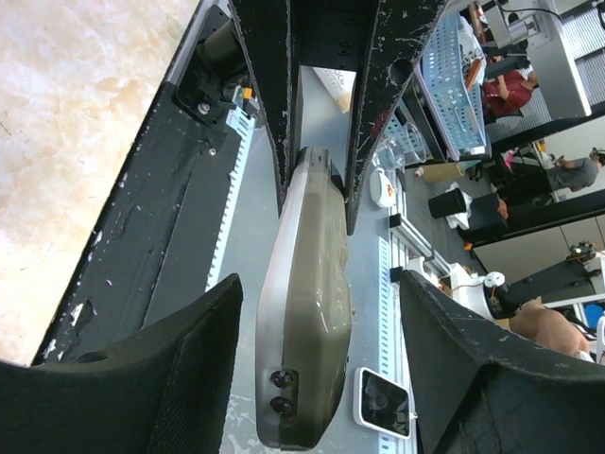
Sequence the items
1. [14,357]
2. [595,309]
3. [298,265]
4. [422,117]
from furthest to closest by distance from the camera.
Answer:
[595,309]
[422,117]
[14,357]
[298,265]

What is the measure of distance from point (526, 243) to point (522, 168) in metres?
0.71

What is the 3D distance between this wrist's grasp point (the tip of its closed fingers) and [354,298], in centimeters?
50.6

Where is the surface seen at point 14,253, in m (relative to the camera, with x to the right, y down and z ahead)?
(-0.206, 0.019, 0.301)

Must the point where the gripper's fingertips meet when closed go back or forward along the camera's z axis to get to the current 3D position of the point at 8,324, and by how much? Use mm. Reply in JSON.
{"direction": "forward", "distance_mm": 137}

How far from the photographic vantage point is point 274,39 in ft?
0.43

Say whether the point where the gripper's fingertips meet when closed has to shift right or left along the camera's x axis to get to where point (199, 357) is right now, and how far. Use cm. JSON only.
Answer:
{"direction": "left", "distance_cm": 3.0}

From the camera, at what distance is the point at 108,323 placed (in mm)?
338

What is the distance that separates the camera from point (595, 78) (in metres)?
3.48

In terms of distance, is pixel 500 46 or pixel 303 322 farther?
pixel 500 46

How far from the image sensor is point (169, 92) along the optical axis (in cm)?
46.3

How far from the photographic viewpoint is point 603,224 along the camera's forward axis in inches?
139.18

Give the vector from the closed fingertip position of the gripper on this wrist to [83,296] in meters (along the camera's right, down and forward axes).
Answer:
(-0.180, 0.035, 0.180)

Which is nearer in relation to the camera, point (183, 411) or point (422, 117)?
point (183, 411)

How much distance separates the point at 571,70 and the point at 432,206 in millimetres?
2859

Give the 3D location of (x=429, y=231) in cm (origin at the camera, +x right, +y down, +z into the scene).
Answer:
(107.1, 3.6, 338.4)

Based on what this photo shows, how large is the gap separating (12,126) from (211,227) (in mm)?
193

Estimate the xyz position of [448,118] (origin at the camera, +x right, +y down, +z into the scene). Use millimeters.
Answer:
(319, -236, 874)

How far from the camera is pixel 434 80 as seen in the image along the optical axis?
0.83 meters

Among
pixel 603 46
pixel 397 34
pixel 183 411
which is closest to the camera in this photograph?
pixel 183 411

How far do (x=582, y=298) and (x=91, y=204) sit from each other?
373.3cm

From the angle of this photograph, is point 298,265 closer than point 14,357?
Yes

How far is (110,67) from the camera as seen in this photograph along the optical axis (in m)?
0.41

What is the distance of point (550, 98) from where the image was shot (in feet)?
2.92

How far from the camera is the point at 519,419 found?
0.193 ft

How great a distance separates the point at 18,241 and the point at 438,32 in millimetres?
896

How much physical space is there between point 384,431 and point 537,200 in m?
3.77
